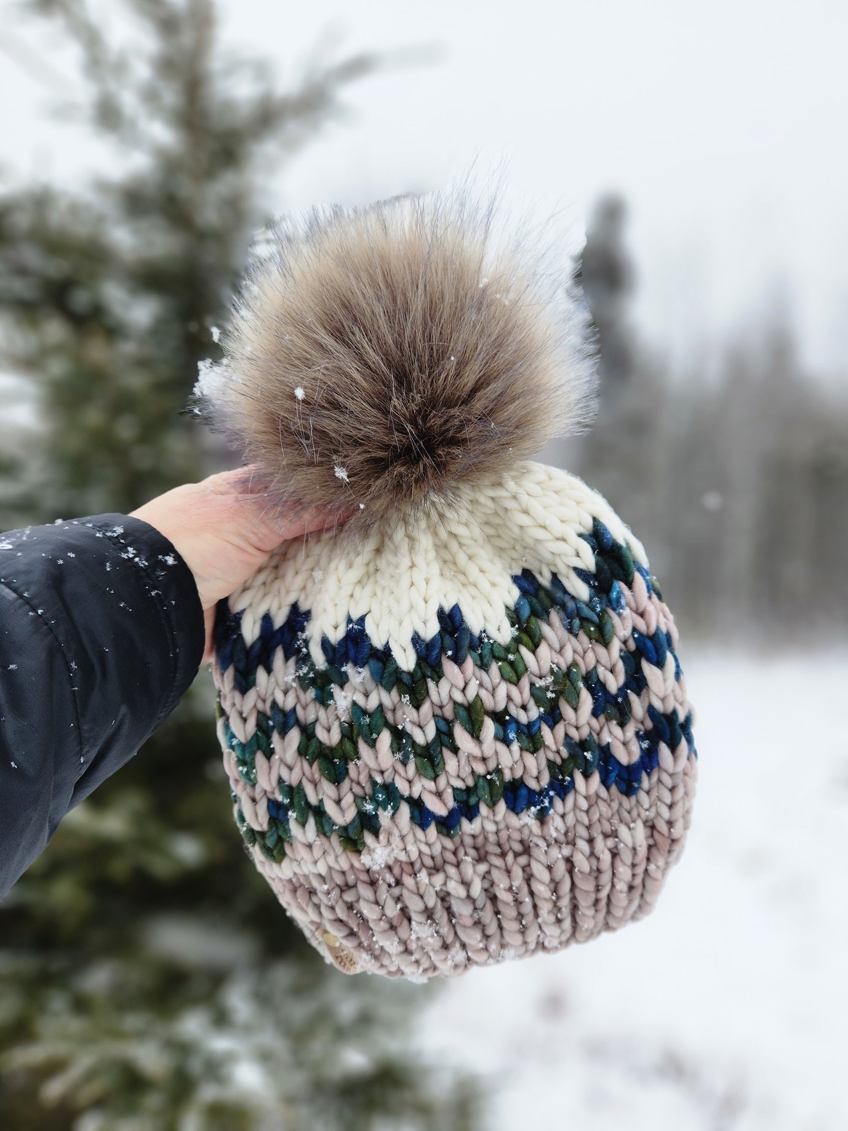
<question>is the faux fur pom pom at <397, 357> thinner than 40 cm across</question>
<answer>Yes</answer>
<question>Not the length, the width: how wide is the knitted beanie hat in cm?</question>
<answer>20.0</answer>
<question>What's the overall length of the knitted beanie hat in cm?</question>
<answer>34.5</answer>
